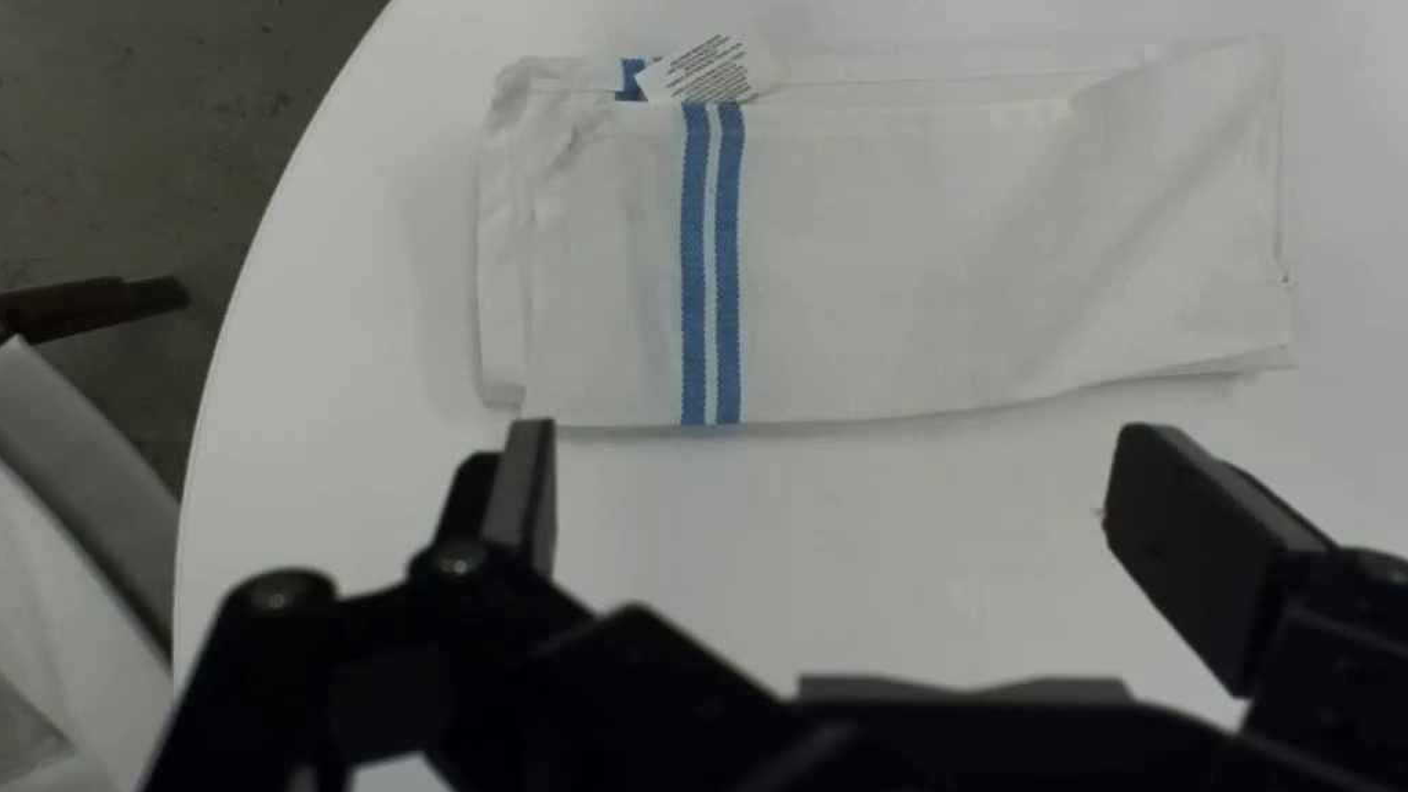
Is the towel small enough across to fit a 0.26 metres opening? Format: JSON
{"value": true}
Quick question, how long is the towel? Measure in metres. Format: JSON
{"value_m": 0.355}
